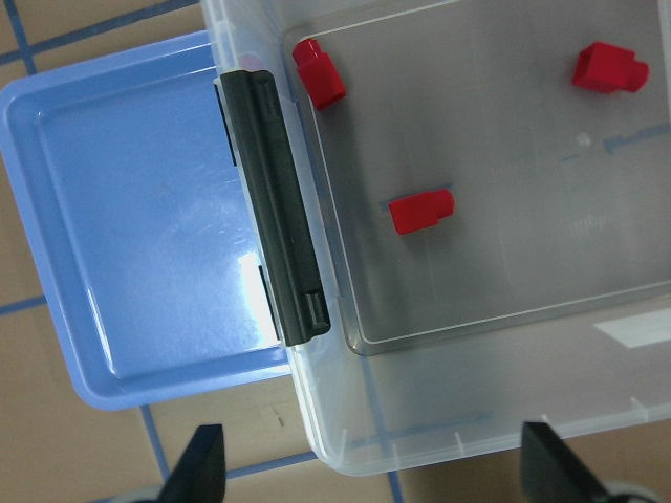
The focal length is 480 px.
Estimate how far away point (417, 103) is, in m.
0.465
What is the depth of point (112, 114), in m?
0.477
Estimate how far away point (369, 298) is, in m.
0.492
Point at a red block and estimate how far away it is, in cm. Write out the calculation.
Location: (417, 212)
Edges: (392, 219), (454, 201)
Apparent span = √((454 - 392)² + (219 - 201)²) = 65 px
Actual span ≈ 6.2 cm
Depth = focal length × actual span / apparent span = 480 × 6.2 / 65 = 45.8 cm
